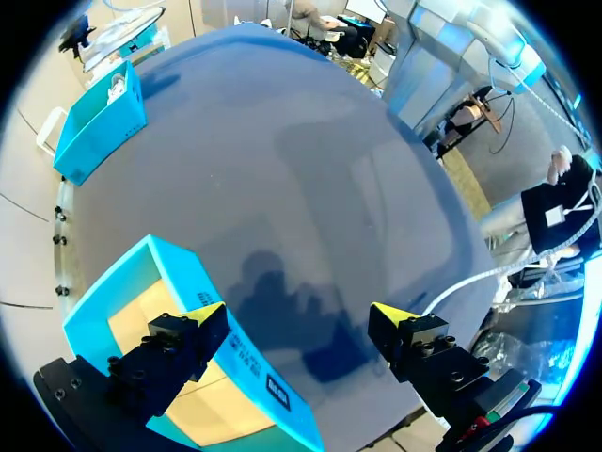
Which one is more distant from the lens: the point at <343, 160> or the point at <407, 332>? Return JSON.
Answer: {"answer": "point at <343, 160>"}
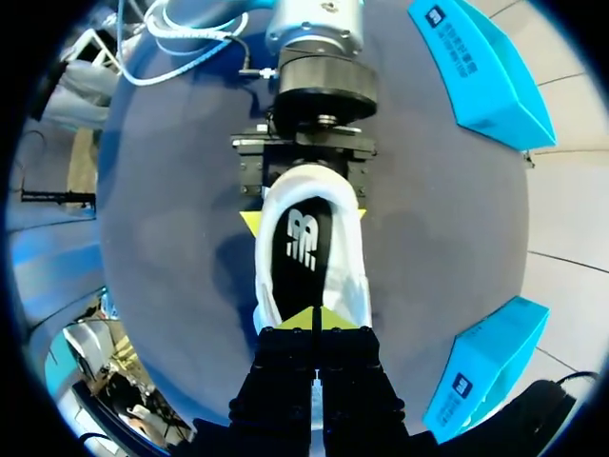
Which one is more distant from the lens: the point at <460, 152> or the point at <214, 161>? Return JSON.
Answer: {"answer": "point at <460, 152>"}
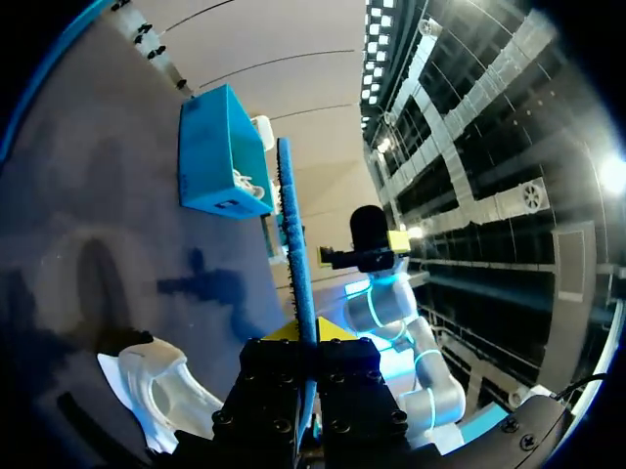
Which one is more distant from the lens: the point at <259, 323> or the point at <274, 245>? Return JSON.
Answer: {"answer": "point at <274, 245>"}
